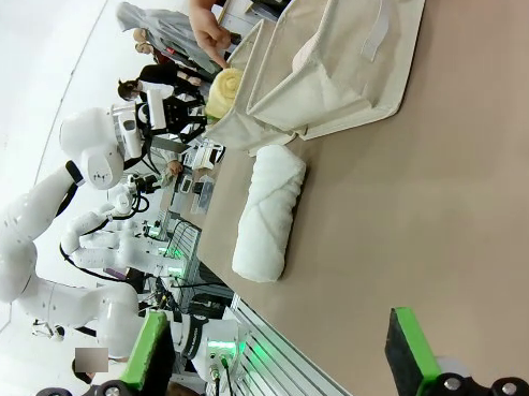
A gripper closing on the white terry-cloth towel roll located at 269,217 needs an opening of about 79 millimeters.
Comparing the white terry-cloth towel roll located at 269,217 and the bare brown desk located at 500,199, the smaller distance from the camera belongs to the bare brown desk.
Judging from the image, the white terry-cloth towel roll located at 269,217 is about 216 millimeters long.
